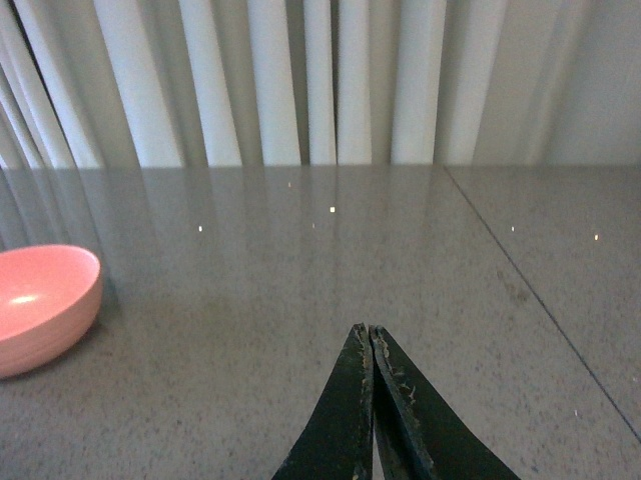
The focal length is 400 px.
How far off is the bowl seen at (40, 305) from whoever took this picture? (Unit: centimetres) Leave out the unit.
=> 37.1
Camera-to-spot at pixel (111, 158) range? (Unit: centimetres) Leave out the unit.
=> 76.2
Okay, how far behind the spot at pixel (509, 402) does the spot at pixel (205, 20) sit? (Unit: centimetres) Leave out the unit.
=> 32.4
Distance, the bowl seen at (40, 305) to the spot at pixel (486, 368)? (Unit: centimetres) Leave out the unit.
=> 40.1
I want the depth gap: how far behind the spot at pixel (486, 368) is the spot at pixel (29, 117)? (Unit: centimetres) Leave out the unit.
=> 38.7
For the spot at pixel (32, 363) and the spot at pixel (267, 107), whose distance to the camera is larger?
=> spot at pixel (267, 107)
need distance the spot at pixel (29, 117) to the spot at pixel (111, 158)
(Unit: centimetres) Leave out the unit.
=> 14.3
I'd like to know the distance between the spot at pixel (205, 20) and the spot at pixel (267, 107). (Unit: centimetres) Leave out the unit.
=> 15.9
